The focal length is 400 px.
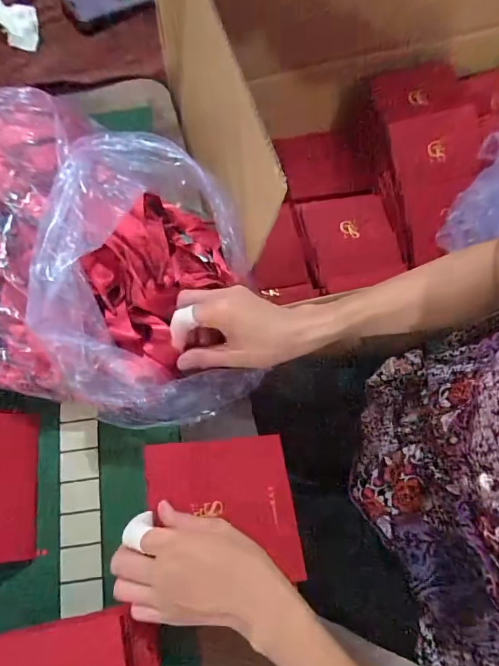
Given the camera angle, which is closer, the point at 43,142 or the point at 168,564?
the point at 168,564

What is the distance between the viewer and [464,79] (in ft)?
2.48

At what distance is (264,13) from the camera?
607 mm

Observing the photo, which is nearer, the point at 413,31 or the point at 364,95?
the point at 413,31

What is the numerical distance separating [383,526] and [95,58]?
0.78 m

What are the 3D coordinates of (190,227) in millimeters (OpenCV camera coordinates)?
(-75, -115, 509)

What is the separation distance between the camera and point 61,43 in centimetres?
68.0

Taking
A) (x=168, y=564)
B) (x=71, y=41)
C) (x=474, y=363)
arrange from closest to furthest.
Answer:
1. (x=168, y=564)
2. (x=474, y=363)
3. (x=71, y=41)

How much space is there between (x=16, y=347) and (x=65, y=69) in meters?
0.52

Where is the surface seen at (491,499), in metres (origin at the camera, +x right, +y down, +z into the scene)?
(0.177, 0.128, 0.288)

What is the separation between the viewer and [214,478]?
0.37m

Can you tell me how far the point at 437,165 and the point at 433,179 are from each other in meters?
0.02

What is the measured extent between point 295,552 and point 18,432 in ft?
0.97

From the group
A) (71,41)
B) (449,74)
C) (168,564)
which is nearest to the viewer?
(168,564)

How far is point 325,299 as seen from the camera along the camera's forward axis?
0.51 m

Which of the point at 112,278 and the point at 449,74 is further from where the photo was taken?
the point at 449,74

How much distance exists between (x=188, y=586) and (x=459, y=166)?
2.232ft

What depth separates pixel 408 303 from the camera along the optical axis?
38.9 cm

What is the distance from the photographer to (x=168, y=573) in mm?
272

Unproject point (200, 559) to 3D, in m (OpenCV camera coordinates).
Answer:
(-0.038, 0.172, 0.274)

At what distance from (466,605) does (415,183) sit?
57.6 centimetres

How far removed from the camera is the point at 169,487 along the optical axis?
1.184ft

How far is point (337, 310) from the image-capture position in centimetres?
38.5
